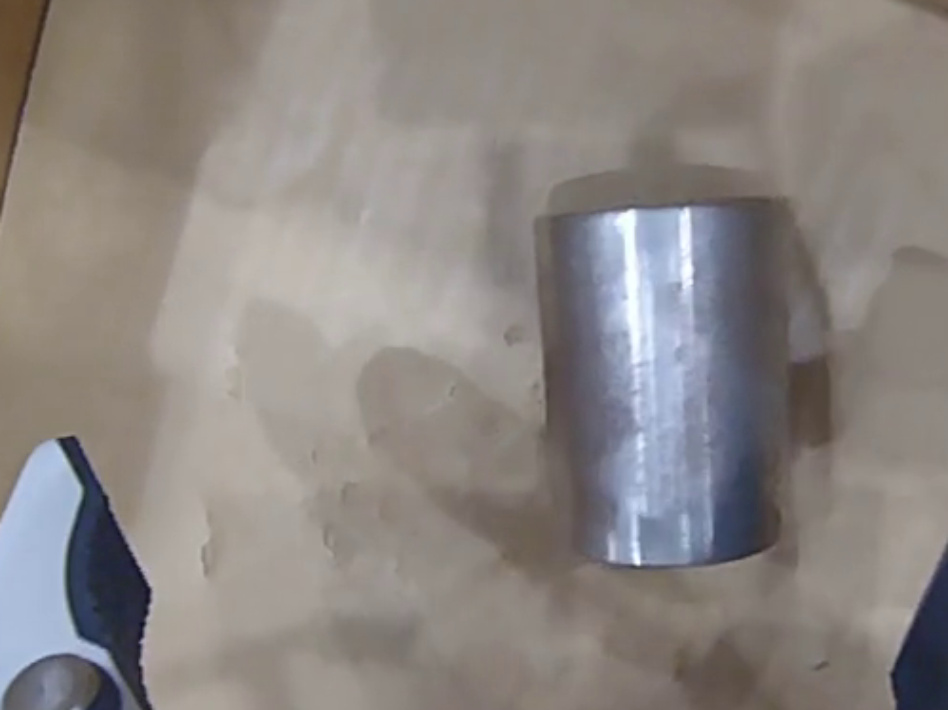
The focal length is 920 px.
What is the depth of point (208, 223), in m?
0.172
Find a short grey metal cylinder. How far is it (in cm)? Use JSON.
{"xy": [665, 380], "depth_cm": 13.3}
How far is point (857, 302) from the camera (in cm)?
15.6
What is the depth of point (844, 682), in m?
0.169
